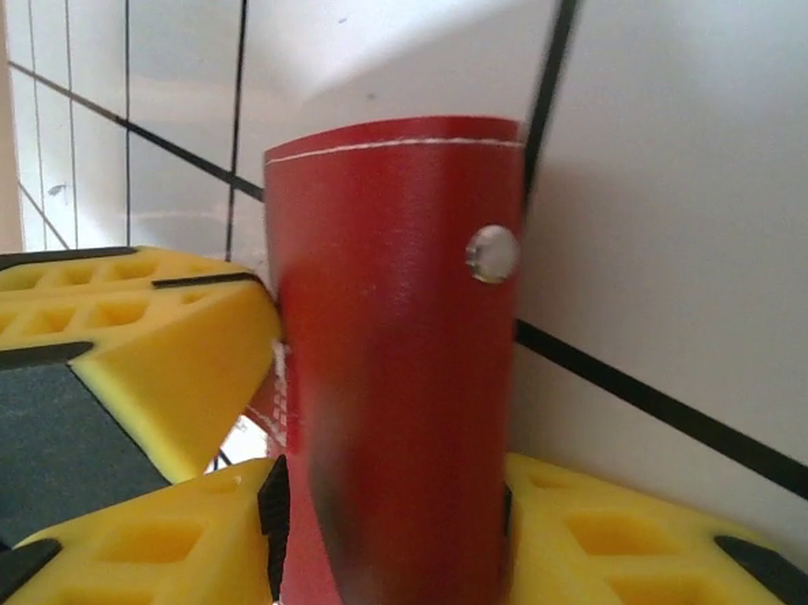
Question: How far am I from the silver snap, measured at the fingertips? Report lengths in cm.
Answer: 4.8

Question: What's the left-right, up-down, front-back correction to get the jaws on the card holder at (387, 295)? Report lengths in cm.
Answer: right by 0.0, up by 3.9 and back by 0.3

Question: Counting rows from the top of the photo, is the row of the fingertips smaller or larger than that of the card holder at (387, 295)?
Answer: larger

